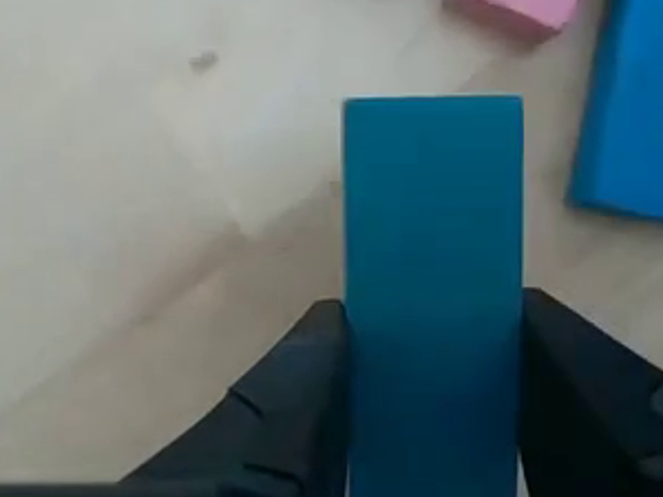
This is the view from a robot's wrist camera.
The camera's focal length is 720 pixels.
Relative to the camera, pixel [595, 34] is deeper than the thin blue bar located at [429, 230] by 63 millimeters.
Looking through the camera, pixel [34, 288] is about 159 millimeters away.
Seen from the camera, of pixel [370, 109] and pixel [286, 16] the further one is pixel [286, 16].
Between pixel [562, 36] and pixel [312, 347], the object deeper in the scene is pixel [562, 36].
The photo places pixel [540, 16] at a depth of 144 millimeters.
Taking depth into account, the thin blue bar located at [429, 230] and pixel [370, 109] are 18 millimeters apart.
